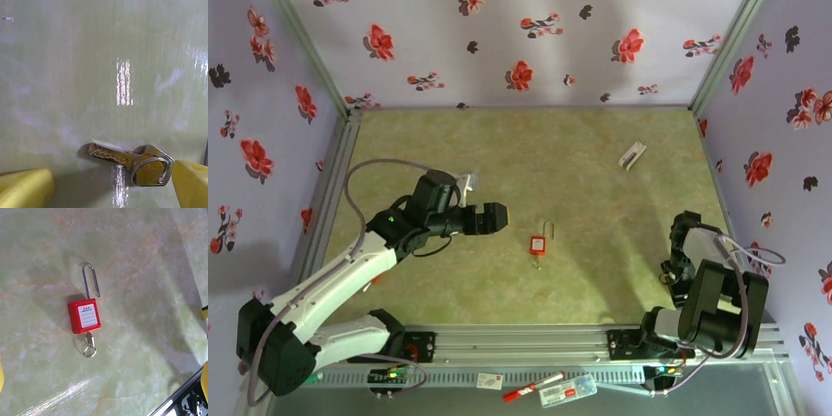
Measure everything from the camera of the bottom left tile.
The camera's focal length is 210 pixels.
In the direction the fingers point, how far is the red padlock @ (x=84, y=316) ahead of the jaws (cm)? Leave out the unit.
16.8
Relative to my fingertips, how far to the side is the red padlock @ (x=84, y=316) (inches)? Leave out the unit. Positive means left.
1.0
